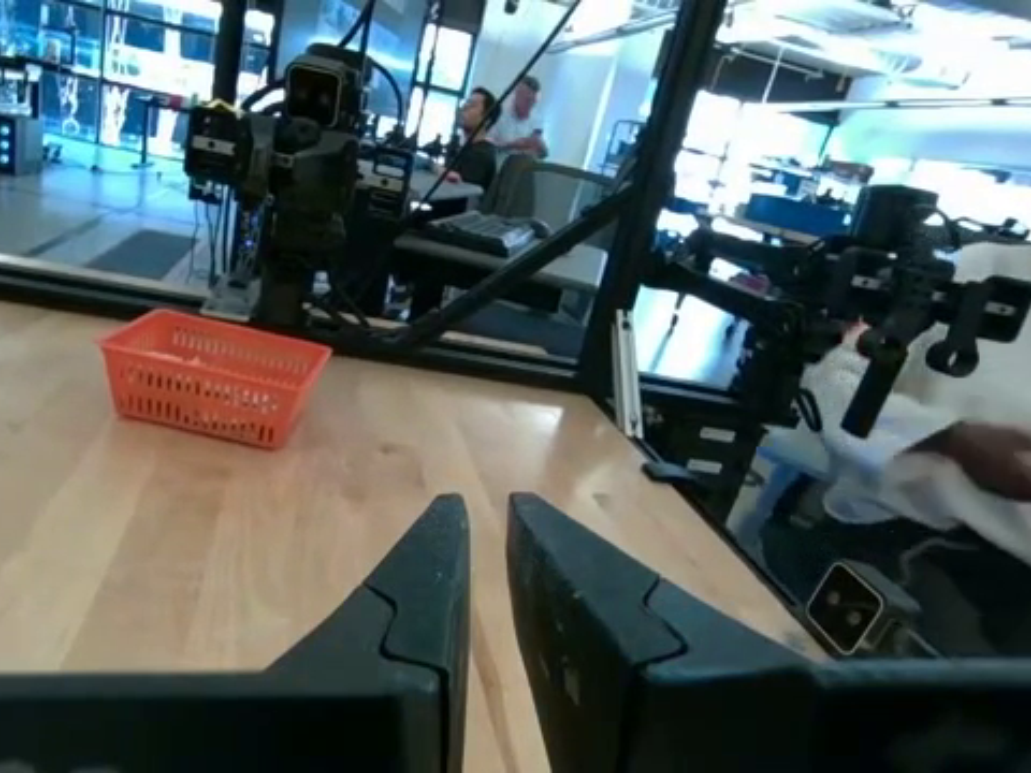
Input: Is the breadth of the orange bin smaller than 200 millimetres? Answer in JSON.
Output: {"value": true}
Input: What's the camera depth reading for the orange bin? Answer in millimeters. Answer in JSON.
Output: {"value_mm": 482}
